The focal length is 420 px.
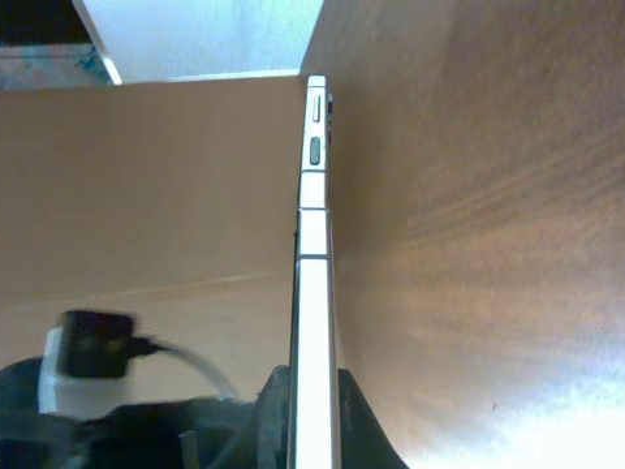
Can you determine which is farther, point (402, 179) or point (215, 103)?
point (215, 103)

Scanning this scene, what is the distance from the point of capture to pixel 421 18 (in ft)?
1.343

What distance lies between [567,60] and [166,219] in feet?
2.385

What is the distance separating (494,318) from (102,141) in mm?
774

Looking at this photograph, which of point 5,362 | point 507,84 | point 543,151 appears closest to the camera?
point 543,151

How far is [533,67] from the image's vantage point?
278 mm

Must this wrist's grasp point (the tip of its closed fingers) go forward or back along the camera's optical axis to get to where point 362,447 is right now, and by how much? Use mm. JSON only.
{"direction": "back", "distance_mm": 34}

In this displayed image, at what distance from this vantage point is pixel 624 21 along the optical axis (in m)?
0.214

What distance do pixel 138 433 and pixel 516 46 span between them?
361 millimetres

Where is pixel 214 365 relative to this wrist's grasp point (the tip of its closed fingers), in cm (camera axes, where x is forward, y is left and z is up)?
(71.1, 18.7, -21.4)

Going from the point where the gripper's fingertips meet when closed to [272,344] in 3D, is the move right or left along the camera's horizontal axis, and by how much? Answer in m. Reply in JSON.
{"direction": "left", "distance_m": 0.078}

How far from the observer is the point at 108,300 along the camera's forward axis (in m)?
0.793

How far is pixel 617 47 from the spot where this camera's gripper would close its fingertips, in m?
0.243

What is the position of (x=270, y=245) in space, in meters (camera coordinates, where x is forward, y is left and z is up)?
(0.852, 0.084, -0.022)

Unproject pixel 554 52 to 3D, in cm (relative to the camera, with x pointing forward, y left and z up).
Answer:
(26.0, -15.2, 11.4)

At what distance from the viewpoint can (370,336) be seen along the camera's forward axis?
66.6 cm

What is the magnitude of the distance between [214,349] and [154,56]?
56.2 centimetres

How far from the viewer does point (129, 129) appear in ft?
2.739

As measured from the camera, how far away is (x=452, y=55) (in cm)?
36.6

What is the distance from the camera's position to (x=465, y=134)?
36.2 cm

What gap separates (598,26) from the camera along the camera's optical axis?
0.750 feet

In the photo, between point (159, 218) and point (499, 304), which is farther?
point (159, 218)

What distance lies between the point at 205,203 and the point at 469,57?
61.0cm

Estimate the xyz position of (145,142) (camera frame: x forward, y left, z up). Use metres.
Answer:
(0.837, 0.329, 0.181)

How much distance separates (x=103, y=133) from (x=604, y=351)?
2.823ft

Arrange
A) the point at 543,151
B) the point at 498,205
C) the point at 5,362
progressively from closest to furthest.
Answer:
the point at 543,151 → the point at 498,205 → the point at 5,362

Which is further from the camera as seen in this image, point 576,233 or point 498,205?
point 498,205
